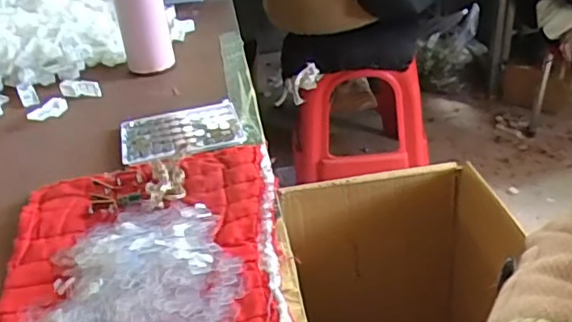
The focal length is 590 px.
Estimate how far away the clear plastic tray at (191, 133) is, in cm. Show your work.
Endpoints: (120, 145), (240, 121)
True size ~ 13.5 cm
Size in the image = sqrt((240 - 120)**2 + (145 - 121)**2) = 122 px
Distance = focal length * true size / size in the image = 590 * 13.5 / 122 = 65.3 cm
